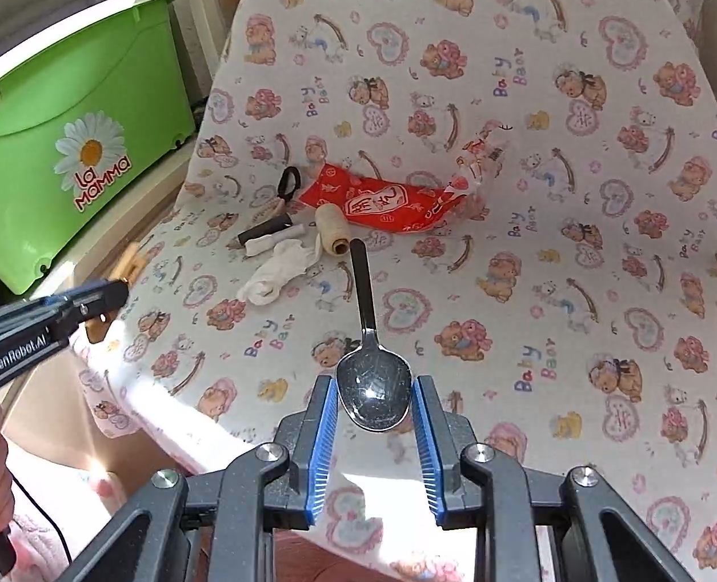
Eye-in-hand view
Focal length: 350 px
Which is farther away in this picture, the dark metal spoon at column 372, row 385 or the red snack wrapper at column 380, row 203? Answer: red snack wrapper
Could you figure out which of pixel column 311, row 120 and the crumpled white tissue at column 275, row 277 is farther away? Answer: pixel column 311, row 120
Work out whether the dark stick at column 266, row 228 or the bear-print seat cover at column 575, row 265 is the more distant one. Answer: dark stick
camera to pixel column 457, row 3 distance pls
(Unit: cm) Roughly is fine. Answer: 17
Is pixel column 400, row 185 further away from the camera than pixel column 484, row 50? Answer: Yes
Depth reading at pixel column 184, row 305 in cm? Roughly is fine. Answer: 26
